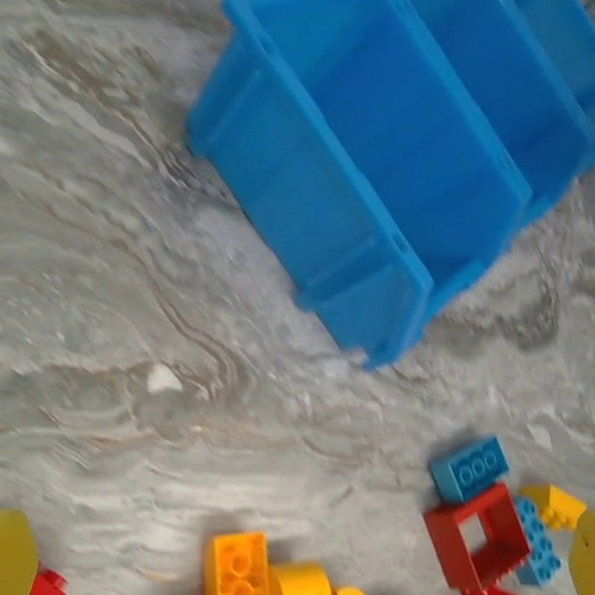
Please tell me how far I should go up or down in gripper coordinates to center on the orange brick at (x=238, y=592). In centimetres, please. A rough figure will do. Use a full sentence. The TCP, moving up or down in the gripper's own frame to center on the orange brick at (x=238, y=592), needs to go 19 cm down.
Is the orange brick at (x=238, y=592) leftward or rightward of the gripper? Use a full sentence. To bring the tool in line with the orange brick at (x=238, y=592), nudge it left.
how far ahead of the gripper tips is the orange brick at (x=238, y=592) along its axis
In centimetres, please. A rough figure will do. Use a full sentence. To be level with the orange brick at (x=238, y=592), the gripper must still advance 15 cm.
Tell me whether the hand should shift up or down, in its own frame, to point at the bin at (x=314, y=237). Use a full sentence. In the end effector's frame, pointing straight at the bin at (x=314, y=237) requires the gripper to move down.
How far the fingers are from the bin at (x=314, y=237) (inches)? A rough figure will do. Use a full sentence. The Euclidean distance from the gripper fingertips to the bin at (x=314, y=237) is 11 in.
